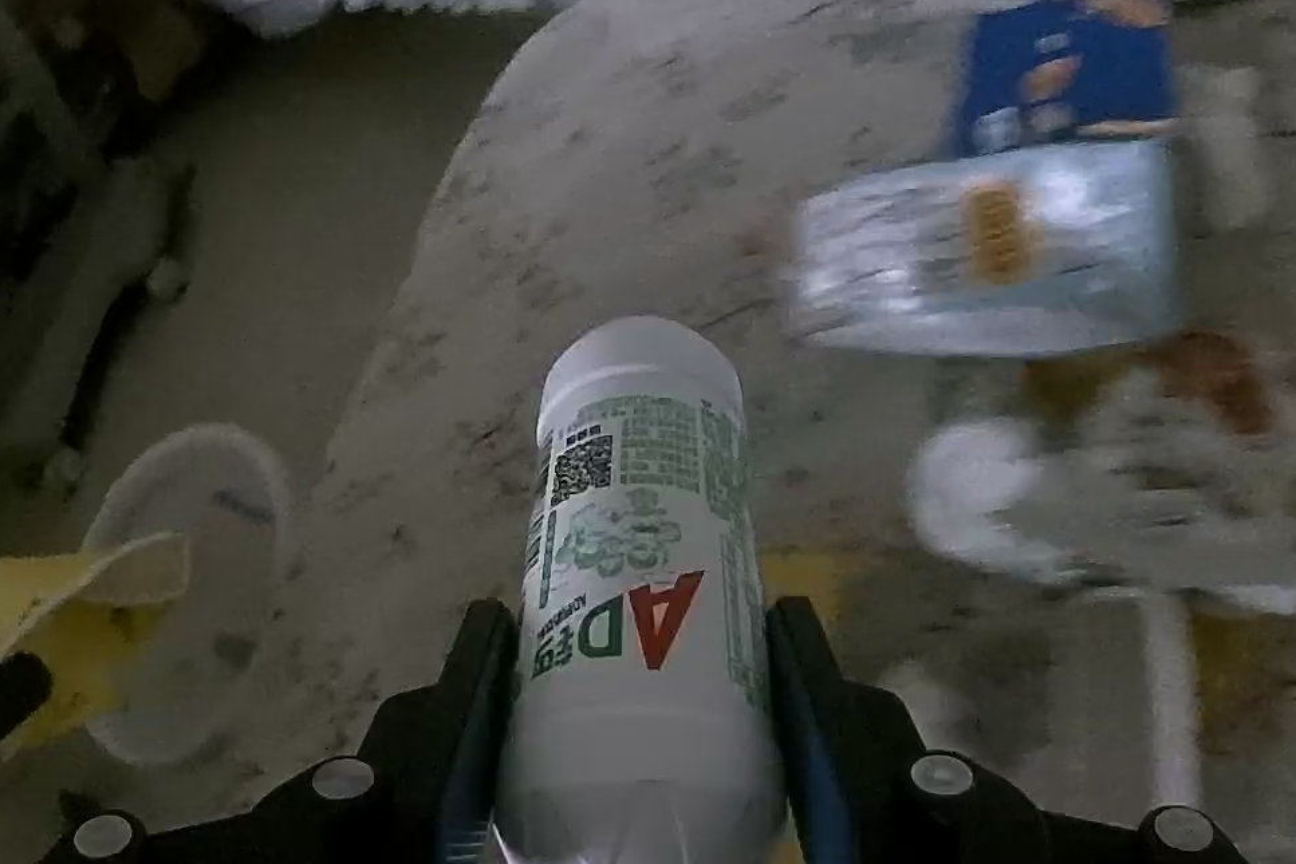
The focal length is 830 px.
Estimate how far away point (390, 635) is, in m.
0.286
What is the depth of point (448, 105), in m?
1.001
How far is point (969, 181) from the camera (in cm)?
20.1
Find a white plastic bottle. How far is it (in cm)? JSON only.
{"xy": [639, 797], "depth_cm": 8.5}
